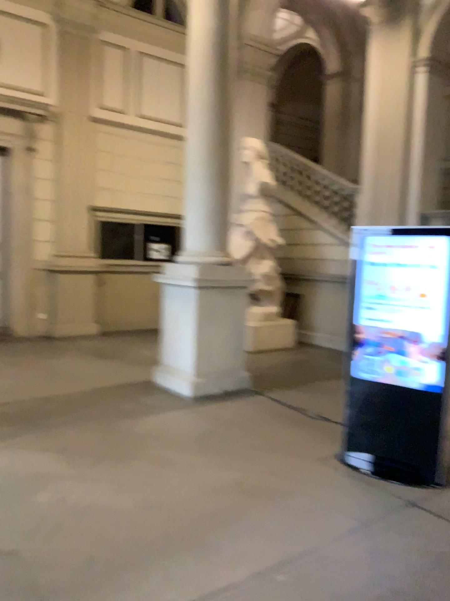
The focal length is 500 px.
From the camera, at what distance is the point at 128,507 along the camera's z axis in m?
3.06

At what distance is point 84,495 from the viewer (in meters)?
3.19

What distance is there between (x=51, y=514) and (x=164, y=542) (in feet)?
2.40

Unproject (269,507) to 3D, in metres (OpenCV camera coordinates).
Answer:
(0.27, 1.30, 3.13)

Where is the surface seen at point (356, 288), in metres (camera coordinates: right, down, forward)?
(1.01, -0.08, 3.91)

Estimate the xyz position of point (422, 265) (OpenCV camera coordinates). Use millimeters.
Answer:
(1414, -241, 3623)

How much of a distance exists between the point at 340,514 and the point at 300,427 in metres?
1.52

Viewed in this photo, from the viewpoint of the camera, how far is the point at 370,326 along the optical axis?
12.6 ft

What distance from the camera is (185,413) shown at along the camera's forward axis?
4914 mm

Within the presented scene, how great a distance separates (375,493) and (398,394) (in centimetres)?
73

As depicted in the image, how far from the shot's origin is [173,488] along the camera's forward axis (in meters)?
3.33

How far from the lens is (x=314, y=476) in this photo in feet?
11.8

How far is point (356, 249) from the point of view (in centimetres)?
388

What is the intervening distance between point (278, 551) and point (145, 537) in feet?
2.39

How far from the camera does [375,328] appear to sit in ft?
12.5

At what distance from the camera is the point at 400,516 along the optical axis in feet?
10.1
